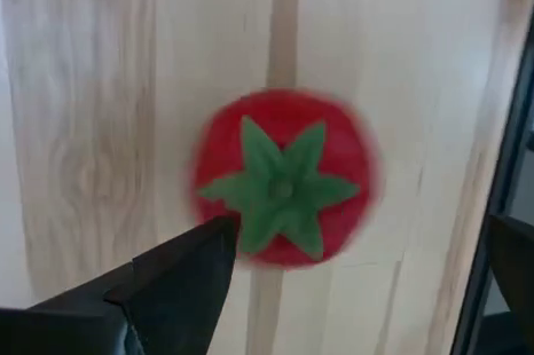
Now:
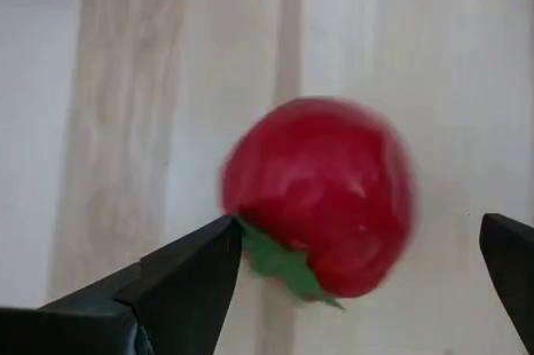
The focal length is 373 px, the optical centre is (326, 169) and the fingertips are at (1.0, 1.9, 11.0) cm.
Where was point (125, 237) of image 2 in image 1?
[111, 196]
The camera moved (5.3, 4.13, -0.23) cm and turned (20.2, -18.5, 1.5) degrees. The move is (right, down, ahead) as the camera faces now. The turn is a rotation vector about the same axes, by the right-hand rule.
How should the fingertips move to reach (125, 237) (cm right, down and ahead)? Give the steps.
Match in image 1: (111, 196)
Lens distortion: small
Without the rotation = (111, 196) rotated by (-20.2, 18.5, -1.5) degrees = (242, 330)
Disparity in x = 242 − 125 = 117 px
Pixels from centre = 242 − 326 = -84 px
Depth = (focal length × move right − pixels from centre × move ahead) / disparity = (373 × 5.3 − (-84) × (-0.23)) / 117 = (1976.9 − 19.32) / 117 = 1957.58 / 117 = 16.7 cm
Right of the camera ≈ -9.1 cm
Down from the camera ≈ 3.1 cm
From the fingertips = (right, down, depth) − fingertips = (-9.1, 3.1, 16.7) − (1.0, 1.9, 11.0) = (-10.1, 1.2, 5.7) cm
Would closing now pinch that exact spot? no
